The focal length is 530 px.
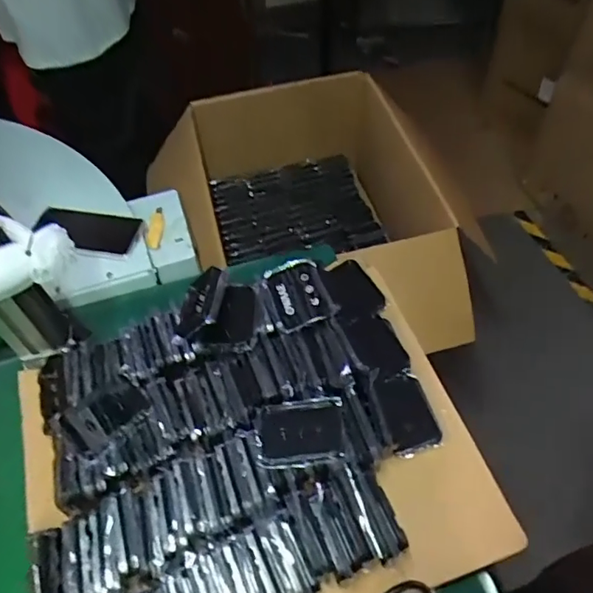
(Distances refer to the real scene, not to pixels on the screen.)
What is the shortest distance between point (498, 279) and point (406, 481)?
3.514 ft

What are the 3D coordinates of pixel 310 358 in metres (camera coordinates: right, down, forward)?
(0.016, 0.070, 0.604)

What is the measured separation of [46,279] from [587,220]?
5.098 ft

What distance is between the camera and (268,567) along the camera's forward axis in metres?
0.488

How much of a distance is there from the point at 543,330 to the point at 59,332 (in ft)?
4.385

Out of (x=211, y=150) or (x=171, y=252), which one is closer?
(x=171, y=252)

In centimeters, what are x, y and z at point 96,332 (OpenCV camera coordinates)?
(-27.1, 4.9, 71.7)

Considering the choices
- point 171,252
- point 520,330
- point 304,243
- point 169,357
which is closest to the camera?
point 169,357

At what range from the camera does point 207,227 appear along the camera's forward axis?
3.189ft

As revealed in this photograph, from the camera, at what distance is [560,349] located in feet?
5.008

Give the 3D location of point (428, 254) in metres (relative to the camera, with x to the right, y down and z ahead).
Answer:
(0.224, -0.072, 0.892)

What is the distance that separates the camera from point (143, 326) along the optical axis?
64.5 cm

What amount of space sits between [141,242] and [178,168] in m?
0.365

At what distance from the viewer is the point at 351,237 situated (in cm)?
117.6

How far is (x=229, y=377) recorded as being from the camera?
604 millimetres

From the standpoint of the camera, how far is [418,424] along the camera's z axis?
583 millimetres

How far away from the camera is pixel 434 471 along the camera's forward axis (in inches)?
22.59

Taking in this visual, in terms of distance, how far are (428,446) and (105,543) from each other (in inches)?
13.50

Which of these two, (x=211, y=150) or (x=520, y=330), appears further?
(x=520, y=330)

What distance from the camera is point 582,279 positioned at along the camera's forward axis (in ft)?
5.461

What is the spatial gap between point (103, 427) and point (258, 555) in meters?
0.210

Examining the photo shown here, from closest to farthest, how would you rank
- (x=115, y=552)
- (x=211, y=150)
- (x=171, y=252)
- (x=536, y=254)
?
1. (x=115, y=552)
2. (x=171, y=252)
3. (x=211, y=150)
4. (x=536, y=254)

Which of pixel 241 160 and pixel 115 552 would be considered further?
pixel 241 160
